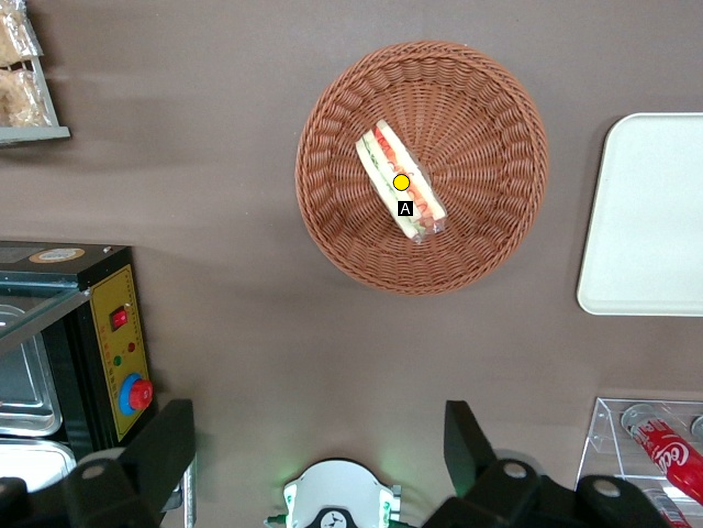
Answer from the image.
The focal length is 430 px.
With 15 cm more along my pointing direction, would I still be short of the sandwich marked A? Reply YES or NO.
YES.
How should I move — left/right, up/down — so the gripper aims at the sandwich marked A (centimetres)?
right by 6.5 and up by 9.6
